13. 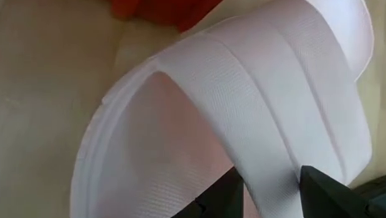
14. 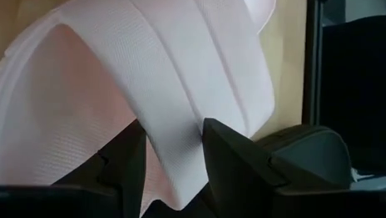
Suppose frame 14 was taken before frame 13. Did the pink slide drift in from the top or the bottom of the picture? The top
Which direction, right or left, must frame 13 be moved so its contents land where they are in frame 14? Left
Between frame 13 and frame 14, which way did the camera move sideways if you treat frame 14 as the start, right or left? Left
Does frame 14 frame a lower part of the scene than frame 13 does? Yes
